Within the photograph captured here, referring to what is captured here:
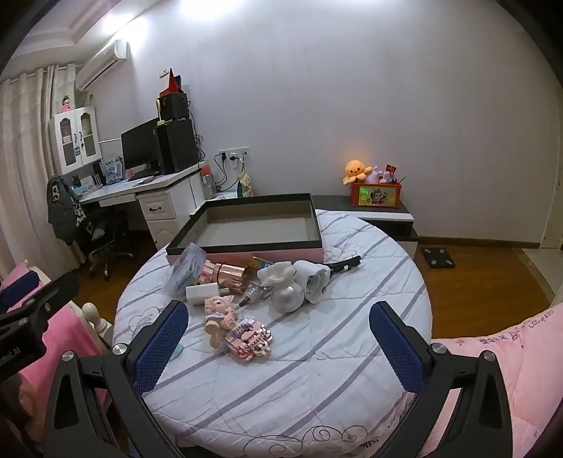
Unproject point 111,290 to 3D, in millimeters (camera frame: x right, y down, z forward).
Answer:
(-1387, 406, 1401)

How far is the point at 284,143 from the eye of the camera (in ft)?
4.650

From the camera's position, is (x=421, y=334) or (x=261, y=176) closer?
(x=421, y=334)

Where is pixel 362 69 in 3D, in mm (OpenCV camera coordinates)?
(567, -1145, 1026)

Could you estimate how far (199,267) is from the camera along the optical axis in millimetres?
318

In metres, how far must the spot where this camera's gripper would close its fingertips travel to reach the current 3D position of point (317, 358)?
0.141

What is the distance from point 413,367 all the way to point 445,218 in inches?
74.85

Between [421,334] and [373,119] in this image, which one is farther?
[373,119]

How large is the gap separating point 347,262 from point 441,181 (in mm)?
1542

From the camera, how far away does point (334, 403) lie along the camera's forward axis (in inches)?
6.65

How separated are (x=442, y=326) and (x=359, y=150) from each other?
1232 mm

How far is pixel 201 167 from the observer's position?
1507 millimetres

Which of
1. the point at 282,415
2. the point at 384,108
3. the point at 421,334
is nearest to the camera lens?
the point at 282,415

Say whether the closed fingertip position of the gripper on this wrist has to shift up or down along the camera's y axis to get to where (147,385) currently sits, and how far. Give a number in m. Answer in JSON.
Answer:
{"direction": "down", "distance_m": 0.019}

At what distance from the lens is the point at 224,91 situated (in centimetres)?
127.9

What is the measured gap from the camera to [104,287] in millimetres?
1436

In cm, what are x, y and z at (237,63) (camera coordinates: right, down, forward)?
(-28.3, -128.1, 114.9)

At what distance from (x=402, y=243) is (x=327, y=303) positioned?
1148mm

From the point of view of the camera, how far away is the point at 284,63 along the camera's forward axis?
1108mm

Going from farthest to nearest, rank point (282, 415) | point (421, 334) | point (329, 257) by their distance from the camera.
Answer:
point (329, 257), point (421, 334), point (282, 415)

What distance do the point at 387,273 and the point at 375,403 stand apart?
22.0cm

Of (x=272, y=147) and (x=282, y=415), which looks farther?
(x=272, y=147)

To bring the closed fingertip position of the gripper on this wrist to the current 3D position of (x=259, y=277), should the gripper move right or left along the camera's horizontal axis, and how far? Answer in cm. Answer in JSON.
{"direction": "left", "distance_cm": 2.5}

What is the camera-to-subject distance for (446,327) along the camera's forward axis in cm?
85.2

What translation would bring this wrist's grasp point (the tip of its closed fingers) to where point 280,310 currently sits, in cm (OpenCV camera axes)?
(0.3, 5.7, 15.8)

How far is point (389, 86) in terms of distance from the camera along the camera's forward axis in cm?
103.7

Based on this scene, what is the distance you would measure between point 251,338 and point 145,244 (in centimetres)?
224.9
